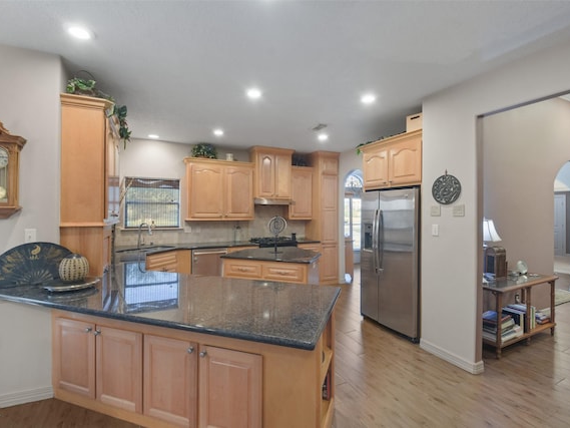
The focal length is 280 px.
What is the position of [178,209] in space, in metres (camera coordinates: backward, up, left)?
(-4.77, 0.07, 1.85)

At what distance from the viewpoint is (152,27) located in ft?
5.77

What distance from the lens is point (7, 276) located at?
1909 mm

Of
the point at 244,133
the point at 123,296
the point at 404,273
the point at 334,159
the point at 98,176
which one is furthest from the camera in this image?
the point at 334,159

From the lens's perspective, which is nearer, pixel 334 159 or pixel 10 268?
pixel 10 268

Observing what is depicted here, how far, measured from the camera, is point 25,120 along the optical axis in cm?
196

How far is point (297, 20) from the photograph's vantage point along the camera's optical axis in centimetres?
170

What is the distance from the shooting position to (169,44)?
1.94 meters

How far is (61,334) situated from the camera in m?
1.86

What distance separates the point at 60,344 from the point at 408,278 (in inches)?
124

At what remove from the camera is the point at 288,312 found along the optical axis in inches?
60.9

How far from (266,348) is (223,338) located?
0.79 feet

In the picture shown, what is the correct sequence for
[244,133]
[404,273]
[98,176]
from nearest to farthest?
1. [98,176]
2. [404,273]
3. [244,133]

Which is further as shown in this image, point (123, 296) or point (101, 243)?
point (101, 243)

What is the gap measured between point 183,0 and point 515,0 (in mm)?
1830

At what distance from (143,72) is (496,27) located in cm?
260

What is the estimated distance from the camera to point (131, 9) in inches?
62.6

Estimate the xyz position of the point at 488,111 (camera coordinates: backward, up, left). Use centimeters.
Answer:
(-238, 86, -172)

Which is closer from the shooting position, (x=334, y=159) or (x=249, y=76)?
(x=249, y=76)

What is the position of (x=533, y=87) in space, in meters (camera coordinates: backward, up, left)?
(-2.10, 0.94, -1.84)

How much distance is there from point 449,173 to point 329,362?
2.07 metres

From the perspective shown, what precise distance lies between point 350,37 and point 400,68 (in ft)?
2.13

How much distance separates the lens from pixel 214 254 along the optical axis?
4.39 meters
